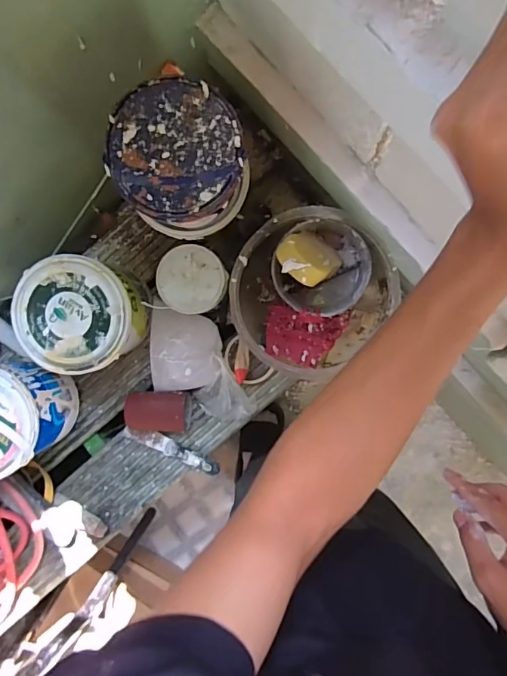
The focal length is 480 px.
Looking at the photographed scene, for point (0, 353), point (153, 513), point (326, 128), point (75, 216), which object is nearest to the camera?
point (326, 128)

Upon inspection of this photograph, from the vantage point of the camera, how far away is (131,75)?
25.18 inches

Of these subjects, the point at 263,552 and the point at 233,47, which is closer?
the point at 263,552

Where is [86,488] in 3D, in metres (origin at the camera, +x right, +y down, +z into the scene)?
(-0.322, 0.290, 0.929)

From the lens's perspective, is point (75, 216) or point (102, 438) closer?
point (75, 216)

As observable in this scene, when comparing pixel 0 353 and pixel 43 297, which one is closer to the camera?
pixel 43 297

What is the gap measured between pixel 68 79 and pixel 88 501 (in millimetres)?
718

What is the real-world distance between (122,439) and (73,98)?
594 mm

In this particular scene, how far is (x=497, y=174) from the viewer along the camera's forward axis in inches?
9.57

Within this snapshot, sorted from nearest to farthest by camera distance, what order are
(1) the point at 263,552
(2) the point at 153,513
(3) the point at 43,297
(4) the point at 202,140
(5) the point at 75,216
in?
(1) the point at 263,552 → (4) the point at 202,140 → (3) the point at 43,297 → (5) the point at 75,216 → (2) the point at 153,513

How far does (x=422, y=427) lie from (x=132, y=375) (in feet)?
2.958

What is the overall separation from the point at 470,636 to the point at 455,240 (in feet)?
1.283

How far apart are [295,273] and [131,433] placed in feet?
1.512

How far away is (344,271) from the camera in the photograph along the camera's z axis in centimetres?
81.8

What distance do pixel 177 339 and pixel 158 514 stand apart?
2.713 ft

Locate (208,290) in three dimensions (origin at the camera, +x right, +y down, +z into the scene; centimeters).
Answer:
(-7.1, -7.4, 75.0)

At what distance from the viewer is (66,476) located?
93.0cm

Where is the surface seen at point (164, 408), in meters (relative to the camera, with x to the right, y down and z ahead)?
(-0.155, 0.124, 0.838)

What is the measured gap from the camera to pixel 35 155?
638mm

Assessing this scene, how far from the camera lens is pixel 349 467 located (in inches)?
12.87

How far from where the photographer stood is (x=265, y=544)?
0.299 m

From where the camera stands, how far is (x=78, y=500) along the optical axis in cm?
92.3

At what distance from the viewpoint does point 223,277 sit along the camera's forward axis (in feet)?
2.442
